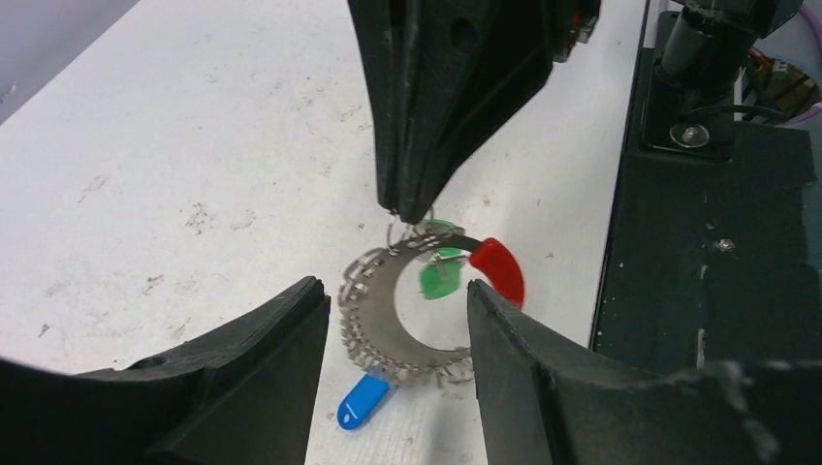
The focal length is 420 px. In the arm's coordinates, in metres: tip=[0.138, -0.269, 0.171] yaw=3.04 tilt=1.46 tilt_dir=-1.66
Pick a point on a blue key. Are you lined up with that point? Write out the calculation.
Blue key: pixel (369, 391)
Spot straight below the gripper: (431, 390)
Offset right in the picture ≈ -0.040 m
Offset up in the picture ≈ -0.003 m
Picture right, in the arm's axes = (cos(yaw), sin(yaw)) = (cos(3.04), sin(3.04)) = (-0.995, 0.101)
Picture up, in the arm's axes = (-sin(yaw), cos(yaw)) = (-0.101, -0.995)
Move = offset right × picture right + offset up × picture up = -0.040 × (-0.995, 0.101) + (-0.003) × (-0.101, -0.995) = (0.040, -0.001) m
New position = tip + move = (0.138, -0.269) + (0.040, -0.001) = (0.178, -0.270) m
Length of the move = √(0.040² + (-0.001)²) = 0.040 m
Lined up (within 0.02 m)? 0.040 ≥ 0.02, so no
